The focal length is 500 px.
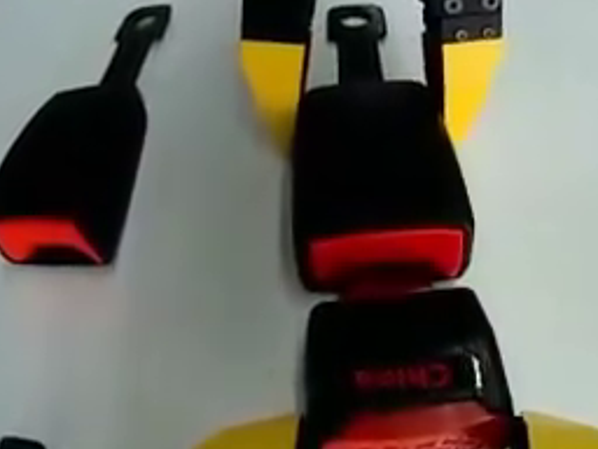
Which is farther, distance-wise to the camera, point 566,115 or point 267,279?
point 566,115

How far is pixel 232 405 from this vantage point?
0.134 m

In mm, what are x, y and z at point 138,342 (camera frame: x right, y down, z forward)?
(-51, 37, 148)

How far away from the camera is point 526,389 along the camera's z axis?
0.125 meters

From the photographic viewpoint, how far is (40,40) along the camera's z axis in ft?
0.846

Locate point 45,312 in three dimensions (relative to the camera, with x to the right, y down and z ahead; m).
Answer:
(-0.091, 0.031, 0.157)

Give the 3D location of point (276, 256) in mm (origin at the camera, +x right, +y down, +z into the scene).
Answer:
(-7, 10, 159)

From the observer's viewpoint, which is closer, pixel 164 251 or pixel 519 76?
pixel 164 251

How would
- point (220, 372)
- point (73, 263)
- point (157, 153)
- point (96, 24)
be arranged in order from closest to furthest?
1. point (220, 372)
2. point (73, 263)
3. point (157, 153)
4. point (96, 24)

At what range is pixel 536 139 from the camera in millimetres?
173

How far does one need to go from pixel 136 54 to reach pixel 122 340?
0.141 m

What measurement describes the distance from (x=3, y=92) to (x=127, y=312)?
0.169 meters

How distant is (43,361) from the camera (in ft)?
0.484

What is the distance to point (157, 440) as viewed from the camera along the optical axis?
130 mm

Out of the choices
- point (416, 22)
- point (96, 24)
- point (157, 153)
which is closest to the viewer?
point (157, 153)

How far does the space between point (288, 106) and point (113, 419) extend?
0.112 metres

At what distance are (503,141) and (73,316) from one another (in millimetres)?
168

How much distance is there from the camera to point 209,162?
0.608ft

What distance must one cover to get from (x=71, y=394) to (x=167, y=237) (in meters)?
0.063

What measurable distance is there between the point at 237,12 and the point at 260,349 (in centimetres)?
17.7

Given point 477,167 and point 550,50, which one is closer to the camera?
point 477,167

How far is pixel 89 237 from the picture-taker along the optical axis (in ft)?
0.497

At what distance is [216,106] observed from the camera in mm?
202
